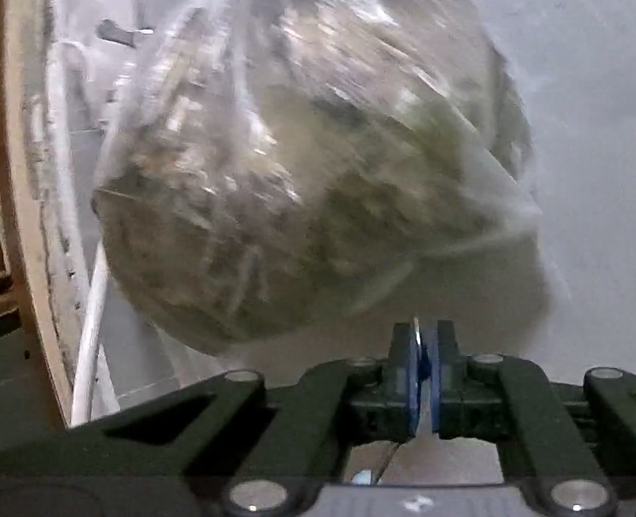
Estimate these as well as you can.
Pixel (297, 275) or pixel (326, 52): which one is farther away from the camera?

pixel (297, 275)

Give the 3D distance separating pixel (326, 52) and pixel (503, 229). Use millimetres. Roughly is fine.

122

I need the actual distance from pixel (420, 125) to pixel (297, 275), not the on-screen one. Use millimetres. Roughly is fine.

96

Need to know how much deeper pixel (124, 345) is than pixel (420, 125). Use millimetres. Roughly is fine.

379

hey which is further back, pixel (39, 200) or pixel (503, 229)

pixel (39, 200)

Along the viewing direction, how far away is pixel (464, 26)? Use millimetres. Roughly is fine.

240

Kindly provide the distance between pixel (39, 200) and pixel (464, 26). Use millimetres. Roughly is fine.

483

